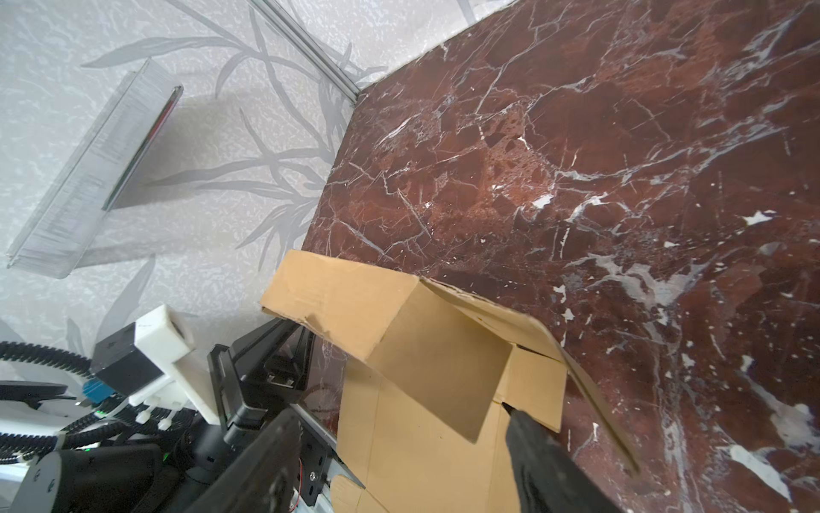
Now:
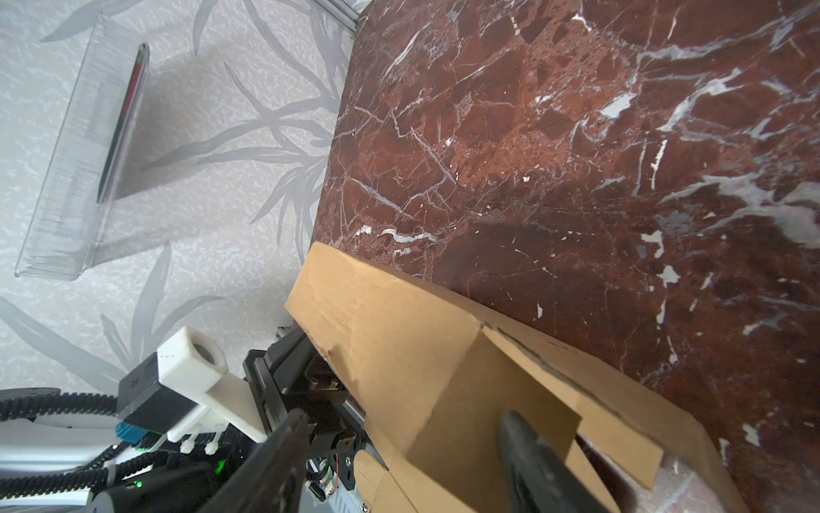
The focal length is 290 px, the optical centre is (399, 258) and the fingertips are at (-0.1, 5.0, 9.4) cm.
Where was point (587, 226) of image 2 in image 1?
[521, 278]
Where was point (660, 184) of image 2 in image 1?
[565, 255]
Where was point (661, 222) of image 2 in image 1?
[565, 279]
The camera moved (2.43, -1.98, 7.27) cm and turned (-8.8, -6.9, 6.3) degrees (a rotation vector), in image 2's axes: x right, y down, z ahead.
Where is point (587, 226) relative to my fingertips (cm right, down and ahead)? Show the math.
Same point in image 1: (521, 278)
Lens distortion: small
Without the rotation = (521, 278) rotated by (8.8, 6.9, -6.3) degrees = (564, 217)
Disparity in x = 564 - 587 = -23 px
Pixels from centre = 564 - 399 = 165 px
Depth = (focal length × move right - pixels from centre × move ahead) / disparity = (290 × 2.43 - 165 × 7.27) / (-23) = (704.7 - 1199.55) / (-23) = -494.85 / (-23) = 21.5 cm
Right of the camera ≈ 14.1 cm
Down from the camera ≈ -2.2 cm
From the fingertips = (right, down, depth) - fingertips = (14.1, -2.2, 21.5) - (-0.1, 5.0, 9.4) = (14.2, -7.2, 12.1) cm
Between the fingers? no
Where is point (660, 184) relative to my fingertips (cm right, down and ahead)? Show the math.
Same point in image 1: (565, 255)
Lens distortion: small
Without the rotation = (565, 255) rotated by (8.8, 6.9, -6.3) degrees = (615, 186)
Disparity in x = 615 - 660 = -45 px
Pixels from centre = 615 - 399 = 216 px
Depth = (focal length × move right - pixels from centre × move ahead) / disparity = (290 × 2.43 - 216 × 7.27) / (-45) = (704.7 - 1570.32) / (-45) = -865.62 / (-45) = 19.2 cm
Right of the camera ≈ 17.4 cm
Down from the camera ≈ -4.6 cm
From the fingertips = (right, down, depth) - fingertips = (17.4, -4.6, 19.2) - (-0.1, 5.0, 9.4) = (17.5, -9.6, 9.8) cm
Between the fingers? no
